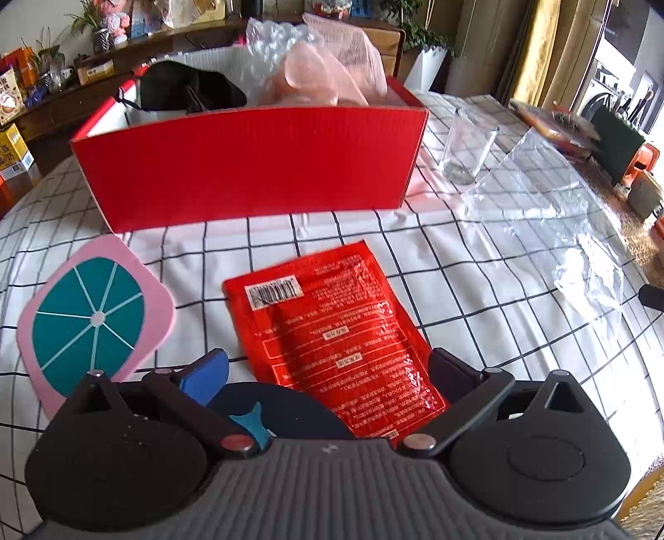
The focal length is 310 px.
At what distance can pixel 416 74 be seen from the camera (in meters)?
1.395

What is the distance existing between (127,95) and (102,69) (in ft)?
4.859

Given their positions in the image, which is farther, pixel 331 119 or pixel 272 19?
pixel 272 19

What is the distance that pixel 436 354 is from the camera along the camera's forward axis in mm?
123

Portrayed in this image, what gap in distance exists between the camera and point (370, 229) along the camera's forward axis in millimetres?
270

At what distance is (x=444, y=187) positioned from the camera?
12.52 inches

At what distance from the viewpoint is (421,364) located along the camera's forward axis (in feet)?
0.647

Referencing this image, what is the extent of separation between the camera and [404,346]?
204 mm

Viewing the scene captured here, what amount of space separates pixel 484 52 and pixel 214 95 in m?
1.734

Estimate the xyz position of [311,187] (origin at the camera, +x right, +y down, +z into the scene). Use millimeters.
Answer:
(-14, -73, 248)

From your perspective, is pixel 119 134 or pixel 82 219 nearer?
pixel 119 134

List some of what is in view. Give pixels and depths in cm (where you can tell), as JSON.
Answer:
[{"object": "checked tablecloth", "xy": [477, 291], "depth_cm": 23.9}, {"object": "red packet", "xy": [336, 332], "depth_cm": 20.4}, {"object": "clear plastic sheet", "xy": [552, 216]}, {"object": "red box", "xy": [249, 158], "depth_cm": 21.1}]

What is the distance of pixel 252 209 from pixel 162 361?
0.144 metres

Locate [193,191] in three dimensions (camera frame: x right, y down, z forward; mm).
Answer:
(-109, -68, 227)

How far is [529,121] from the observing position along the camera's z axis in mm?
453

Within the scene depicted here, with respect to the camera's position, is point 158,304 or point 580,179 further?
point 580,179

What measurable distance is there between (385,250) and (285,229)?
0.086 m

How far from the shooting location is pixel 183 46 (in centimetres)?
118.8
